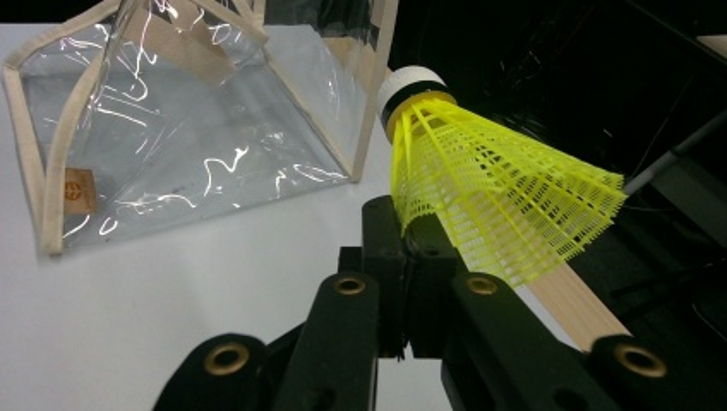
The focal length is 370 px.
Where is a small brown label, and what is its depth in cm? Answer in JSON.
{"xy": [81, 190], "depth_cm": 25.4}
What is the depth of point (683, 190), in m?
1.232
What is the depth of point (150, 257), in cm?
26.5
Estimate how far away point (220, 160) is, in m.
0.338
